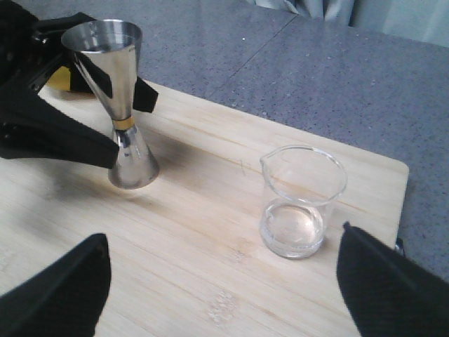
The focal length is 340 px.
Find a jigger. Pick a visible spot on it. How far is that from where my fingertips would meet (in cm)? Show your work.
Where the fingertips would meet: at (229, 254), depth ≈ 11.7 cm
Jigger: at (103, 47), depth ≈ 21.1 cm
Ahead = object depth - fingertip depth = 21.1 - 11.7 = 9.4 cm
Right of the fingertips ≈ -7.6 cm
Down from the fingertips ≈ -10.1 cm
Straight-line distance = √(ahead² + right² + down²) = √(9.4² + (-7.6)² + (-10.1)²) = 15.8 cm
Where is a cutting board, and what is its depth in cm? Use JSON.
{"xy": [195, 273], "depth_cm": 21.7}
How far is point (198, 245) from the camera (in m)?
0.233
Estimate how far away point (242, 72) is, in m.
0.440
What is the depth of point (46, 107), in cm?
20.3
